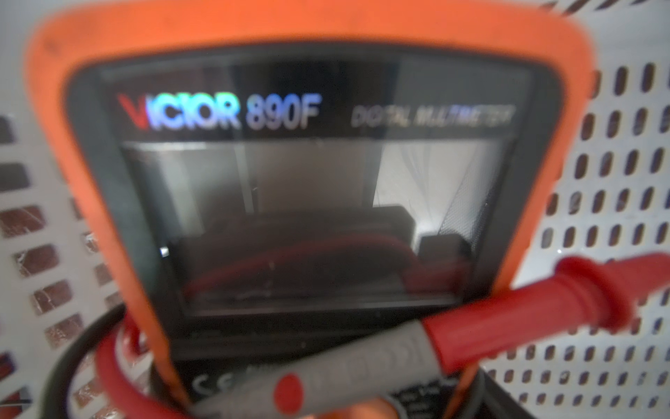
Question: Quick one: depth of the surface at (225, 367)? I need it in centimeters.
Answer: 6.2 cm

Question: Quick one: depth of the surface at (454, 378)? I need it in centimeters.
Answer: 6.0 cm

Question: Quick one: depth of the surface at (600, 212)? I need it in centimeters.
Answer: 10.3 cm

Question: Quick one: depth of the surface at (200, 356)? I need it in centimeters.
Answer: 6.1 cm

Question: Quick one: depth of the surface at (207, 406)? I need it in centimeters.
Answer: 5.9 cm

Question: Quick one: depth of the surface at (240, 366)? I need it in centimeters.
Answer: 6.1 cm

